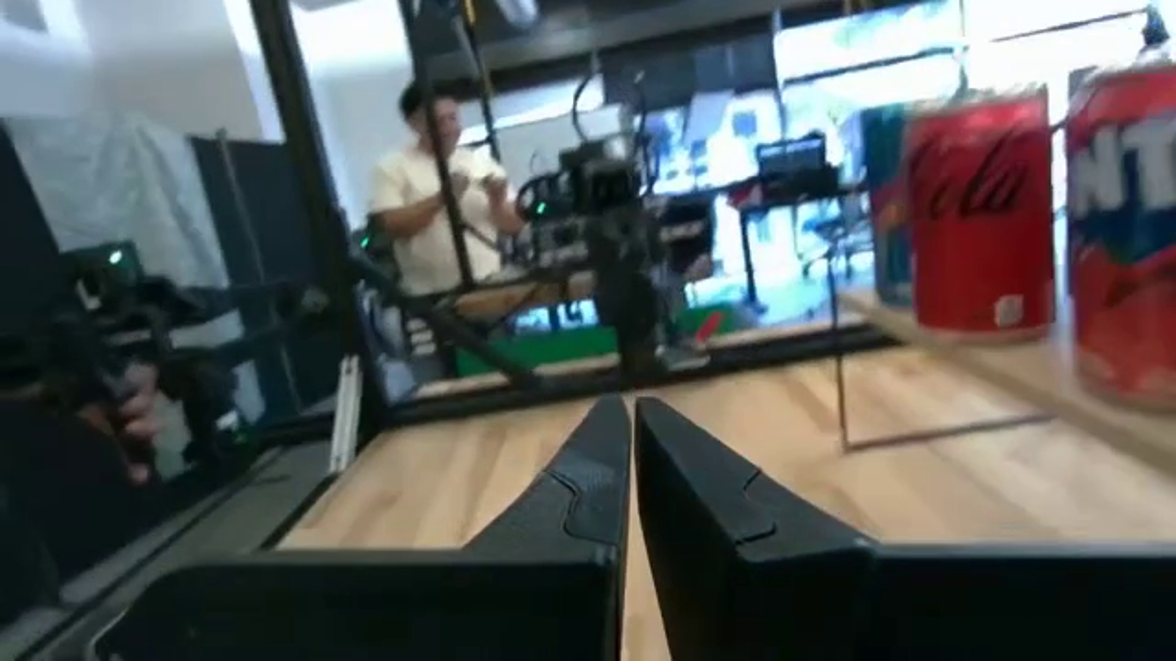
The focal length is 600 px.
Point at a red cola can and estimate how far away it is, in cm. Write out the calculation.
Position in the image: (978, 136)
Opposite edges: (975, 94), (982, 338)
Apparent size = √((982 − 975)² + (338 − 94)²) = 244 px
Actual size ≈ 12.1 cm
Depth = focal length × actual size / apparent size = 600 × 12.1 / 244 = 29.8 cm
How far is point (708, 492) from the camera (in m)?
0.070
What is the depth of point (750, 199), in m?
4.430
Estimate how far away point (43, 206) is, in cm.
238.6
